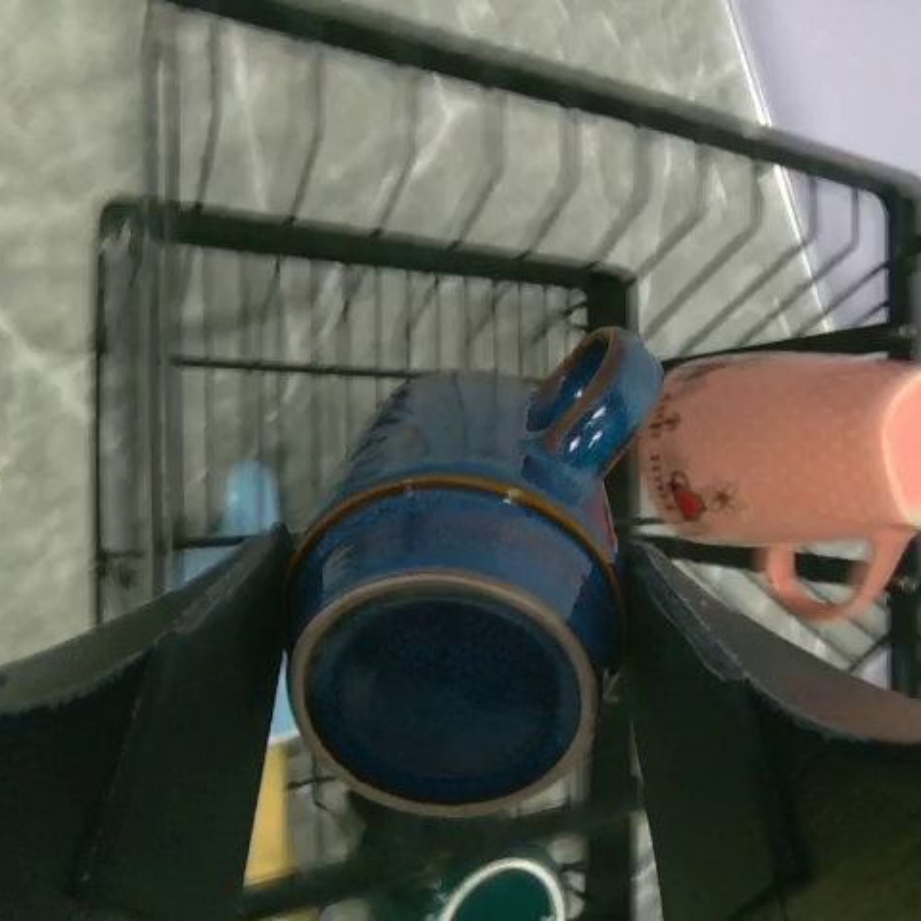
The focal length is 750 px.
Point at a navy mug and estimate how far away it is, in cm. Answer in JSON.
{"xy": [448, 593], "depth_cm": 10.8}
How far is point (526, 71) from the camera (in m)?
0.191
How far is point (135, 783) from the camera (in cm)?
7.9
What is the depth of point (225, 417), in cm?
39.1
